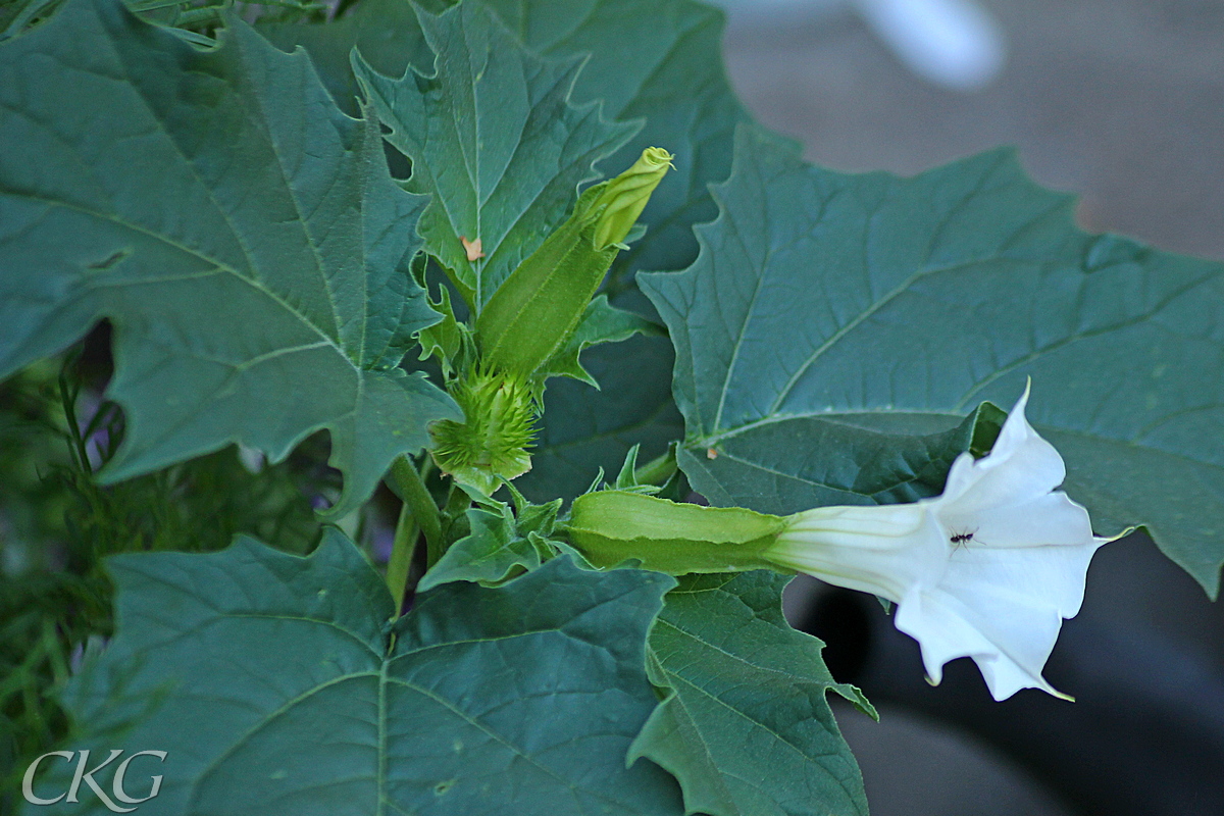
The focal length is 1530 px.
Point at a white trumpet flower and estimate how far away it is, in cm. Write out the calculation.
Location: (966, 559)
Opposite edges: (763, 554), (1090, 559)
Apparent size = sqrt((1090 - 763)^2 + (559 - 554)^2) = 327 px
True size ≈ 5.3 cm
Distance = focal length * true size / apparent size = 1530 * 5.3 / 327 = 24.8 cm
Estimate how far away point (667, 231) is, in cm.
35.2
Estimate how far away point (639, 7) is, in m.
0.367
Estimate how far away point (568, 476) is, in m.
0.339
